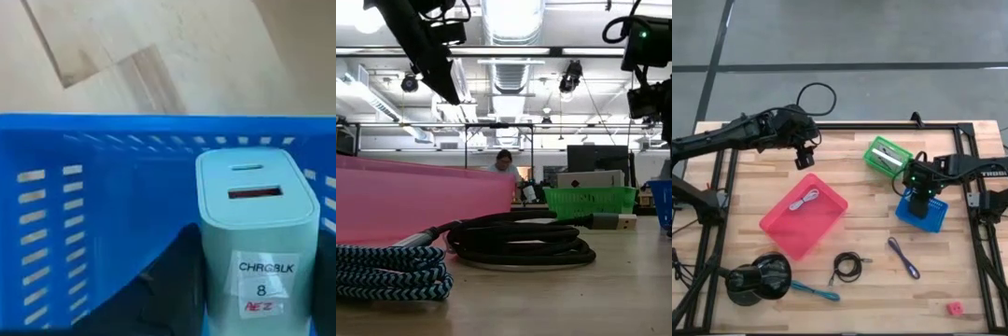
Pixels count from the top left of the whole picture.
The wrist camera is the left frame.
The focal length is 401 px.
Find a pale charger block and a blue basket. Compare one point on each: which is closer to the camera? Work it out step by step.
Pale charger block: at (255, 227), depth ~ 8.2 cm
Blue basket: at (81, 227), depth ~ 16.0 cm
Compare the depths: 8.2 < 16.0
Closer: pale charger block
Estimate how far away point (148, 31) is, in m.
0.17
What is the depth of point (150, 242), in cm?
17.3
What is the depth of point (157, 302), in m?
0.07
